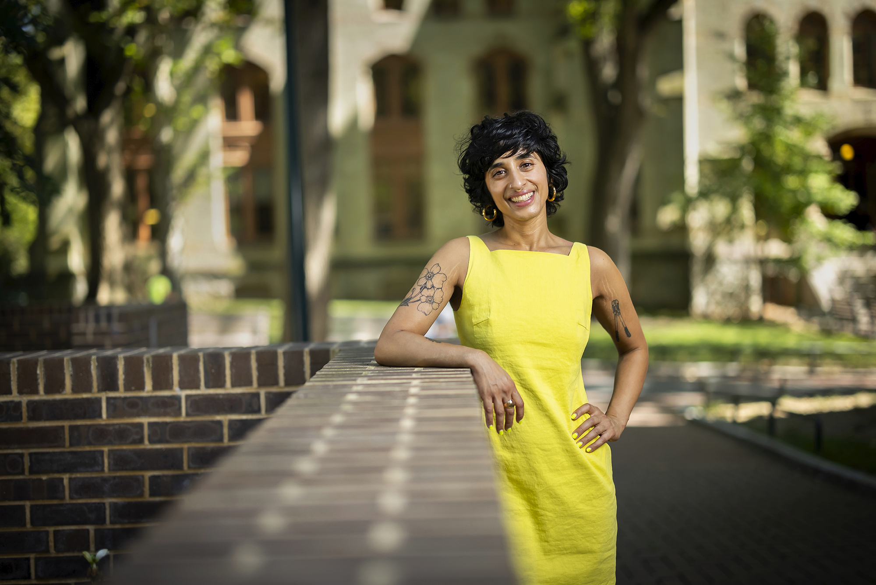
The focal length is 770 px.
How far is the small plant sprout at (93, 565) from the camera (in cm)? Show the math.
Endpoints: (95, 552), (95, 582)
True span ≈ 10.9 cm
Span in pixels = 582 − 552 = 30 px
Depth = focal length × true span ÷ span in pixels = 770 × 10.9 ÷ 30 = 279.8 cm
